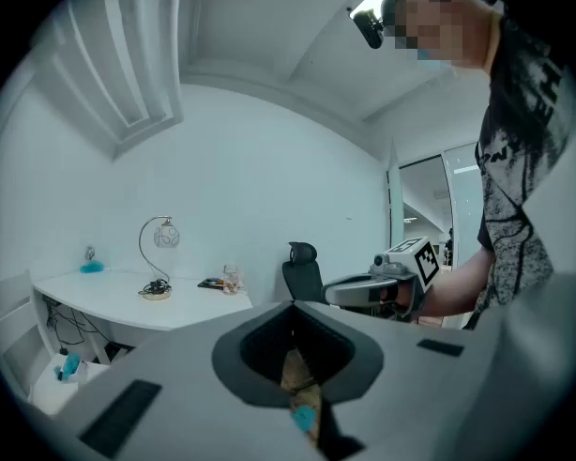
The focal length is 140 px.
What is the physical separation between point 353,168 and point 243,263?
165.2cm

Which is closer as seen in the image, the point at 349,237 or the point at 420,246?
the point at 420,246

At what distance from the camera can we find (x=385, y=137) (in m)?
1.78

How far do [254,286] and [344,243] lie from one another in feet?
3.39

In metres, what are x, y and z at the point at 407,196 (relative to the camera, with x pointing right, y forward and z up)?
(1.614, 1.549, 0.459)

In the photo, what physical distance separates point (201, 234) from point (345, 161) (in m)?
1.71

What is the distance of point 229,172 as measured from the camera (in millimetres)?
1023

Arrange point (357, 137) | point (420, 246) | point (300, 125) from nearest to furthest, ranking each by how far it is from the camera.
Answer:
point (420, 246)
point (300, 125)
point (357, 137)

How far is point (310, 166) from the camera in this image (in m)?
1.34

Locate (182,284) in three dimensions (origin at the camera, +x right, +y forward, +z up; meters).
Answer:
(-0.679, 0.758, -0.350)

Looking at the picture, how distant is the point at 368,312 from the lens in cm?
18.2

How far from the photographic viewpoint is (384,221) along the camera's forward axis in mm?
1850

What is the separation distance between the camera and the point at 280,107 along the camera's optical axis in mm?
1219

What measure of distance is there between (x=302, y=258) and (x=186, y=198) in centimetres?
95.3

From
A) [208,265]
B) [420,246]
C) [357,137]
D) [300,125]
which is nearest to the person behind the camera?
[420,246]

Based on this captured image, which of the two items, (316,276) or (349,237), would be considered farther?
(349,237)

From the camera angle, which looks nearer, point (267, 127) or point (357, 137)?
point (267, 127)

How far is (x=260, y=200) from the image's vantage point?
1.12 m

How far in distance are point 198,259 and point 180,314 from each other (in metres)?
0.52

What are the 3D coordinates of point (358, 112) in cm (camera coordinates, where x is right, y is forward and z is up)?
(120.5, 185.0, 202.9)

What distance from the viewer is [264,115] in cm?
114.3

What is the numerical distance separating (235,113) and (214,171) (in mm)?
625

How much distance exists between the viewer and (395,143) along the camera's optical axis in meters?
1.64
